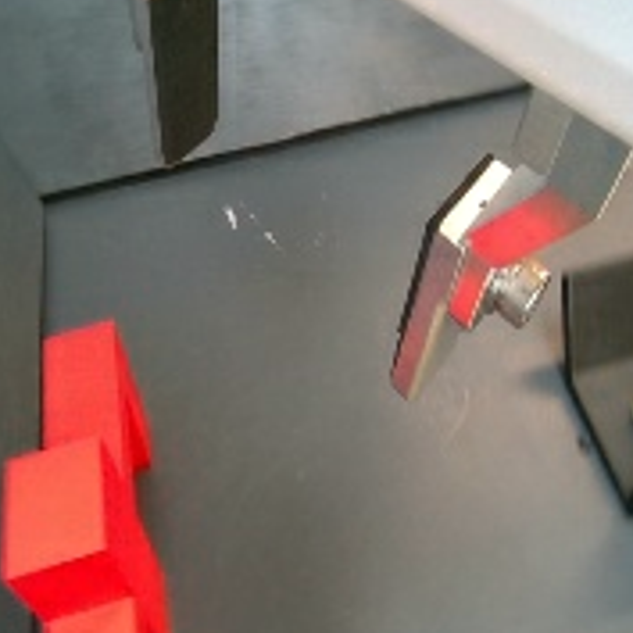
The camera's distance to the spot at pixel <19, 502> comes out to 6 inches.
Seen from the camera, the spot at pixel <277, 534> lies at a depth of 10 inches.
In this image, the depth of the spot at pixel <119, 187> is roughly 15 inches.
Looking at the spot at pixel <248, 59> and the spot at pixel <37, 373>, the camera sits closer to the spot at pixel <37, 373>.
